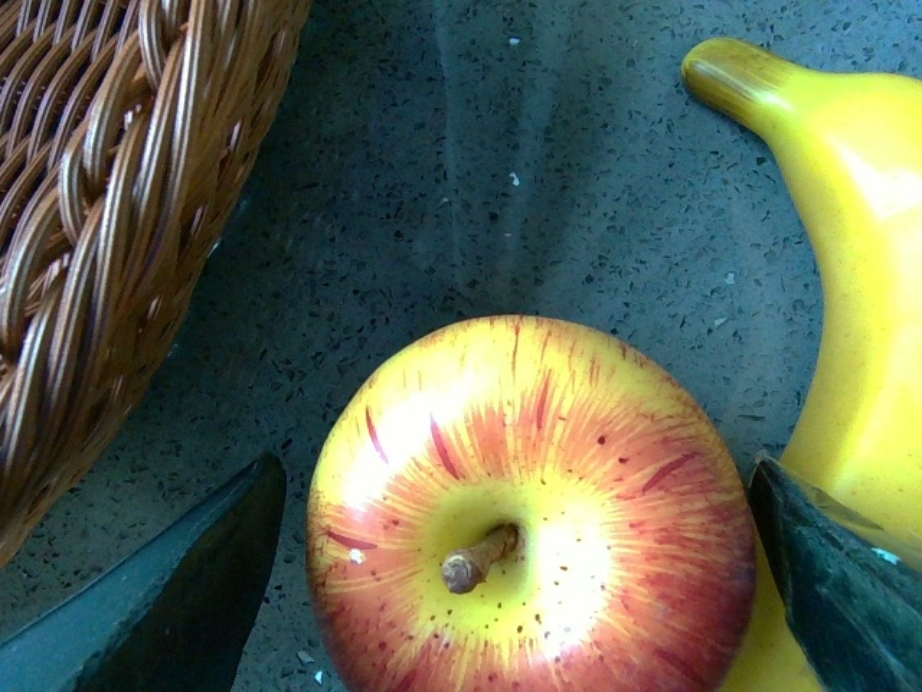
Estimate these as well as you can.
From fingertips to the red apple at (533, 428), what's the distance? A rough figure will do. 0.03 m
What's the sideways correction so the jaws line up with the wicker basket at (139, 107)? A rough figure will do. 0.05 m left
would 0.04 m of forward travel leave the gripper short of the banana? Yes
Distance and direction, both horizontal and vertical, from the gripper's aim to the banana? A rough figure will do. 0.07 m right, then 0.05 m up
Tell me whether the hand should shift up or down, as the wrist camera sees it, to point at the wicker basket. Up
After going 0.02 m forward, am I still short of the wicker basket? No
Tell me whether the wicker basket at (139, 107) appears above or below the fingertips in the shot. Above
